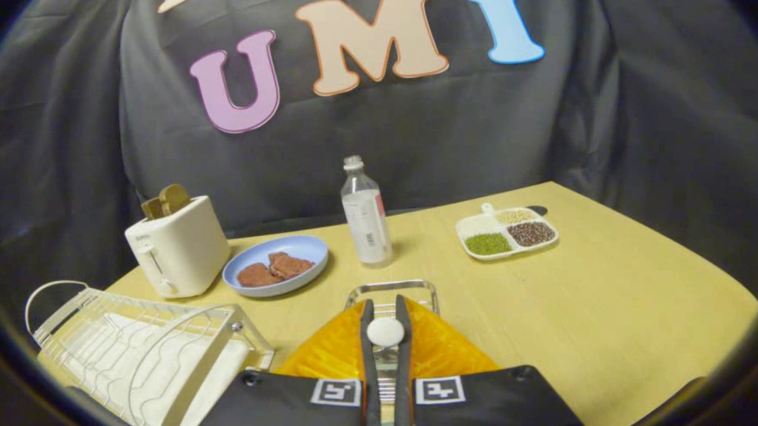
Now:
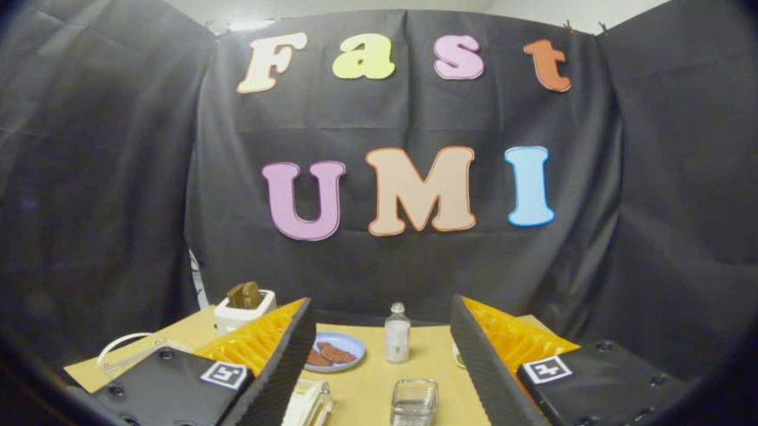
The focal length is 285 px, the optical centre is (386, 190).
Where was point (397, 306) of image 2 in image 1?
[351, 161]
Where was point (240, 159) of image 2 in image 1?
[166, 69]
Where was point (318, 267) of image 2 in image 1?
[268, 161]
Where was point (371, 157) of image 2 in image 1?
[301, 13]
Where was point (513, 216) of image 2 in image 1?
[494, 53]
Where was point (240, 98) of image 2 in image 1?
[162, 17]
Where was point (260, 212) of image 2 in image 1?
[194, 114]
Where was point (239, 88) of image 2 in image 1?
[159, 9]
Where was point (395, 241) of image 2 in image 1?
[352, 101]
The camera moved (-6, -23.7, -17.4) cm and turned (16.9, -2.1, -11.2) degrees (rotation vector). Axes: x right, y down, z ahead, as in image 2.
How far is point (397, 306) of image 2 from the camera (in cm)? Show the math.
Same point in image 1: (351, 161)
Lens distortion: too large to triangulate
Estimated depth ≈ 60.3 cm
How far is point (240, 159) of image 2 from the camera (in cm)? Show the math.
Same point in image 1: (166, 69)
Lens distortion: too large to triangulate
Estimated depth ≈ 94.7 cm
